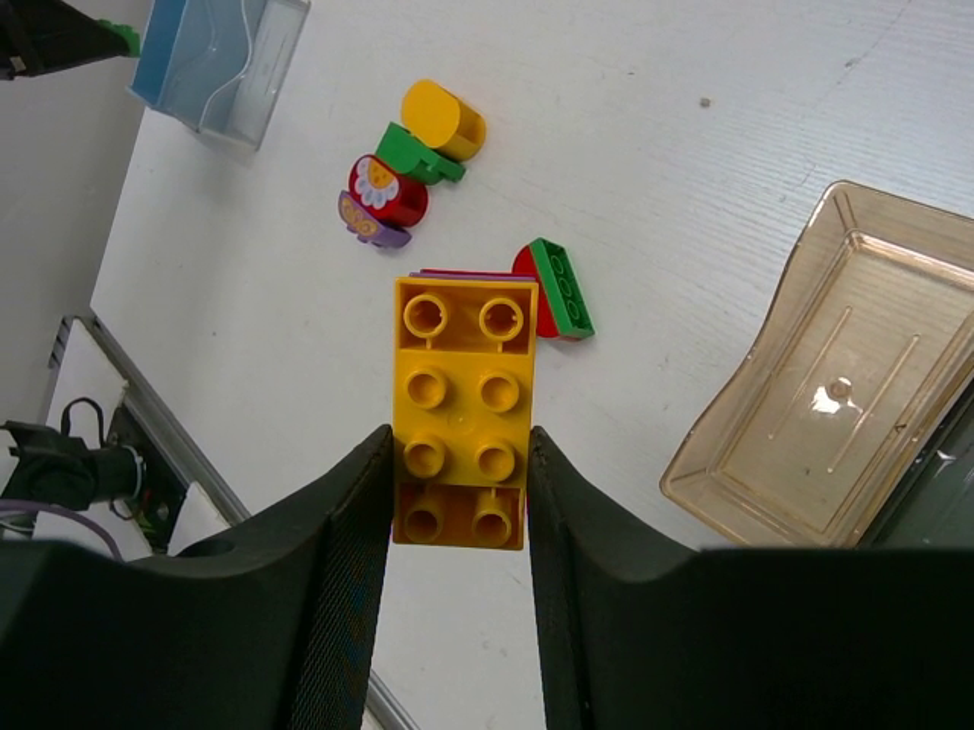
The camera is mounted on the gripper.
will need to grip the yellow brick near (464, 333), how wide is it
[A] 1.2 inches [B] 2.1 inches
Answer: A
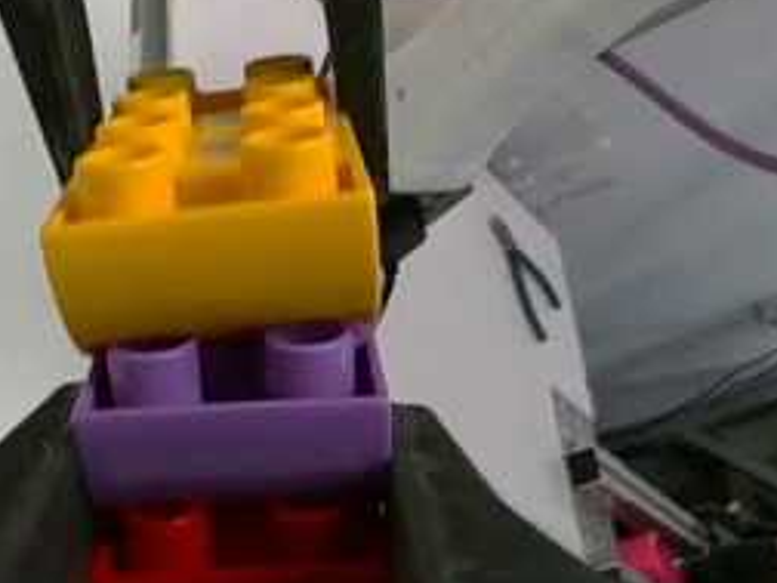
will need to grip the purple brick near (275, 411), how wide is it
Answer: 0.6 inches
